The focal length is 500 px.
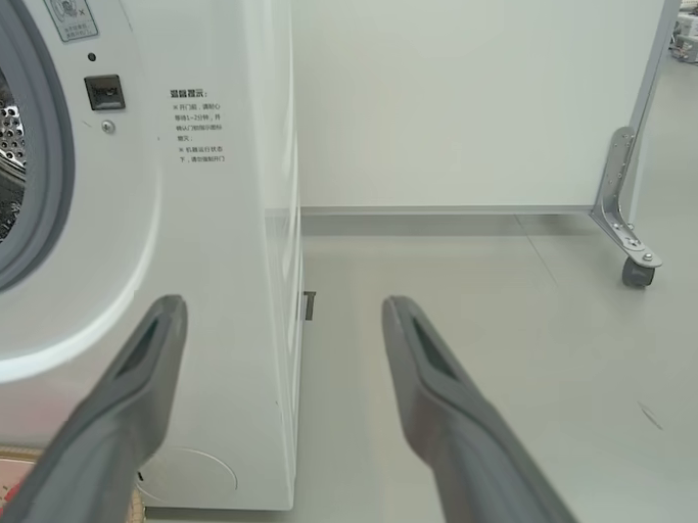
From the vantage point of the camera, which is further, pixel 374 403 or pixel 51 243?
pixel 374 403

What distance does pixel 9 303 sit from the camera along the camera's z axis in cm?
35.9

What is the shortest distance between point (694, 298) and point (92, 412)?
3.349 feet

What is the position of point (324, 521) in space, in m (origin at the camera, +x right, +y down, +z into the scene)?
(-0.027, 0.275, 0.529)

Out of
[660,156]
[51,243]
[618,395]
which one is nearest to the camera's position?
[51,243]

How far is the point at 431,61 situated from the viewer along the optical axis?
851 millimetres

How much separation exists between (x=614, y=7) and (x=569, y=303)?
17.97 inches

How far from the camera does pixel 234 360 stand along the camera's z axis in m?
0.381

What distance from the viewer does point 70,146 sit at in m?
0.294

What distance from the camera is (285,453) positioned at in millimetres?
452

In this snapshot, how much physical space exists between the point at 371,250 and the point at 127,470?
3.082 ft

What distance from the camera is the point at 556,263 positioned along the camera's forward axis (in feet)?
3.228

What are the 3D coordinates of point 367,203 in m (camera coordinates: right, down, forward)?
(0.032, -0.112, 1.005)

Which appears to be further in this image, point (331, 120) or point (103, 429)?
point (331, 120)

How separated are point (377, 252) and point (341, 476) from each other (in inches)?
19.60

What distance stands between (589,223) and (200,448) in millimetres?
947

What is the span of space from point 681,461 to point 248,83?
0.649 meters

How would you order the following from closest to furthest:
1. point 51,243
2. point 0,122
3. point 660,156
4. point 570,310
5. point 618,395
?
point 51,243, point 0,122, point 618,395, point 570,310, point 660,156

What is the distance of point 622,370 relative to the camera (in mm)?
753

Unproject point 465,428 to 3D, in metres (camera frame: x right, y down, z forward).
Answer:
(0.016, 0.024, 0.076)

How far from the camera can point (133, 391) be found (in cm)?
7.1

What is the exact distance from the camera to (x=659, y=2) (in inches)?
32.08
